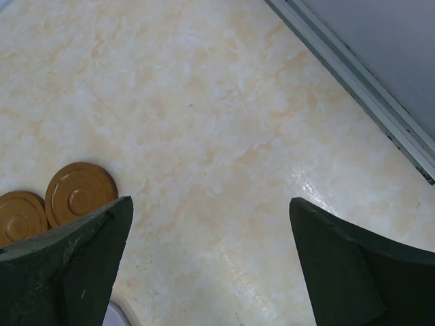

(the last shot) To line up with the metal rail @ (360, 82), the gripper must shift right.
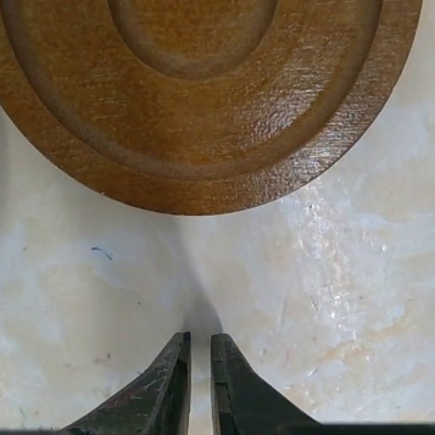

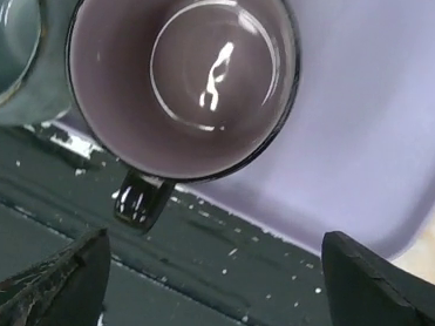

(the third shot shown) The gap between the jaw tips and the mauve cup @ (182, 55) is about 0.118 m.
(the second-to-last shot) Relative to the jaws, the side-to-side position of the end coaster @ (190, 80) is 0.002 m left.
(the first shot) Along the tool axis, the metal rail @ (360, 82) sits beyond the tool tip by 0.213 m.
